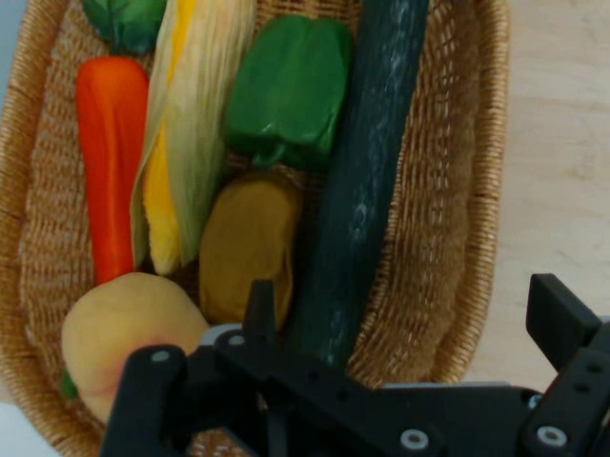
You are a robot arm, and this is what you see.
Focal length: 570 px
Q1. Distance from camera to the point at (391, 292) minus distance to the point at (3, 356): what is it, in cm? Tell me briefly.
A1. Close to 5 centimetres.

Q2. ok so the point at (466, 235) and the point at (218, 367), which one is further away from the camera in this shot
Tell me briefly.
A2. That's the point at (466, 235).

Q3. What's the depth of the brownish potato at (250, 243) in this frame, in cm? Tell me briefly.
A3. 31 centimetres, roughly.

